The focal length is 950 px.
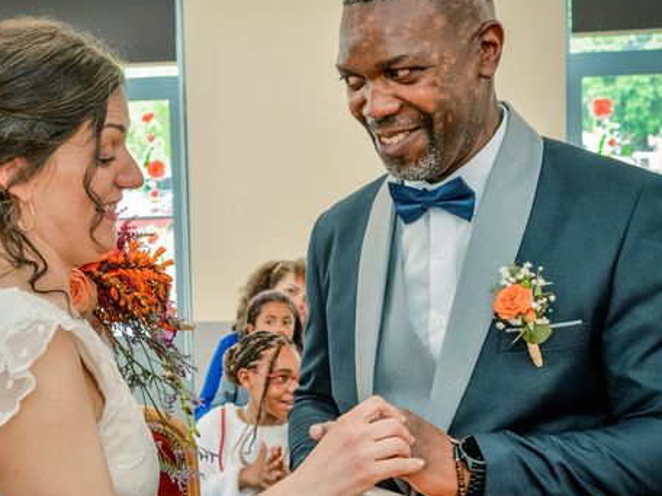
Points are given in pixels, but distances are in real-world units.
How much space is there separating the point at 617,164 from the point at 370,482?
26.4 inches

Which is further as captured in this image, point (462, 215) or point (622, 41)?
point (622, 41)

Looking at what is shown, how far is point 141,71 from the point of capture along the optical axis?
23.5ft

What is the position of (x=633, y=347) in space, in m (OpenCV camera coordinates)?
(0.46, 0.15, 1.47)

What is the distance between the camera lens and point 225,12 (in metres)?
6.90

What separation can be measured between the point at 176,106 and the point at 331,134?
1221 mm

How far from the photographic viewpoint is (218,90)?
6.94 meters

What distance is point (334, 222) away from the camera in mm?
1944

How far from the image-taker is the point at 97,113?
155 centimetres

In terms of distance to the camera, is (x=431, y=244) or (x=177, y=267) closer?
(x=431, y=244)

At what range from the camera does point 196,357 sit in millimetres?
6987

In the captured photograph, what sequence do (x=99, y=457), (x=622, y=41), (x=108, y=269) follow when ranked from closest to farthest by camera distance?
(x=99, y=457)
(x=108, y=269)
(x=622, y=41)

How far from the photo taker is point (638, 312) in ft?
4.85

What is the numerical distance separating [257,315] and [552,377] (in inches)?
120

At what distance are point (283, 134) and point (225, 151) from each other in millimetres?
448

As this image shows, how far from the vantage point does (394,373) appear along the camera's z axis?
1.71m

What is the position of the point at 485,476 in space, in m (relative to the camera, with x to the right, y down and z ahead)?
(0.24, 0.35, 1.47)

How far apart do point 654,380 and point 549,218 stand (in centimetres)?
32

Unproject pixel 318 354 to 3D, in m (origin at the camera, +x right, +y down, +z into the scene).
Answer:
(-0.03, 0.22, 1.93)

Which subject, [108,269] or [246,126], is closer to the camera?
[108,269]

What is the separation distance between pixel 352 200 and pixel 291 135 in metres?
5.04

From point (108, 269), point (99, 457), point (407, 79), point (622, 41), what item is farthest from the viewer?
point (622, 41)

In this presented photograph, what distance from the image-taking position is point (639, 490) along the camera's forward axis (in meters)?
1.47
